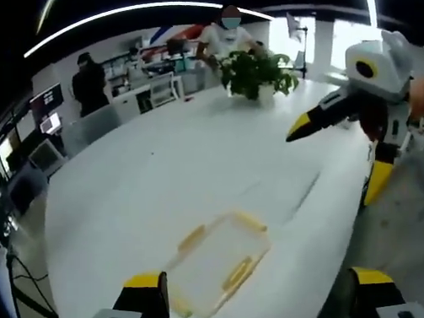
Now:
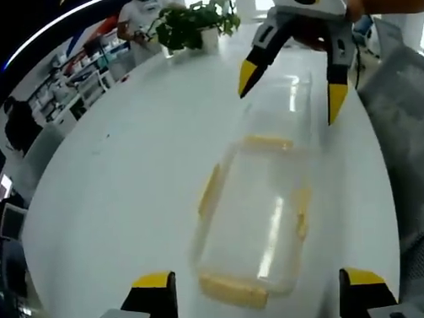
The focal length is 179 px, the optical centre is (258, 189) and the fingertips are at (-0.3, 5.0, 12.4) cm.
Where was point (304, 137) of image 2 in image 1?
[284, 221]
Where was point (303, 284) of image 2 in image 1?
out of view
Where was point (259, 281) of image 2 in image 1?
[194, 305]
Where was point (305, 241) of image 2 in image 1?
[231, 296]
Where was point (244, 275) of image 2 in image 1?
[187, 299]
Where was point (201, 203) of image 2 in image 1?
[181, 244]
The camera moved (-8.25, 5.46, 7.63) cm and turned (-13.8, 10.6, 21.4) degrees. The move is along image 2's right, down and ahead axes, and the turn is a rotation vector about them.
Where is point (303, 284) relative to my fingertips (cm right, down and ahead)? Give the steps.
In image 1: out of view, so can't triangulate
Depth ~ 14.9 cm
Right of the camera ~ 4.3 cm
Down from the camera ~ 9.0 cm
Offset = (right, down, depth) - fingertips = (4.3, 9.0, 14.9) - (-0.3, 5.0, 12.4) = (4.6, 4.0, 2.5) cm
If I closed now, would that point be between the fingertips? no
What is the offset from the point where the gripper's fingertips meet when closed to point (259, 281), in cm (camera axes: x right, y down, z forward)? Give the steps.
In image 1: (194, 305)
Lens distortion: too large to triangulate
Depth ~ 15.4 cm
Right of the camera ~ 0.1 cm
Down from the camera ~ 8.7 cm
Offset = (right, down, depth) - fingertips = (0.1, 8.7, 15.4) - (-0.3, 5.0, 12.4) = (0.4, 3.7, 3.0) cm
If I closed now, would that point be between the fingertips? no
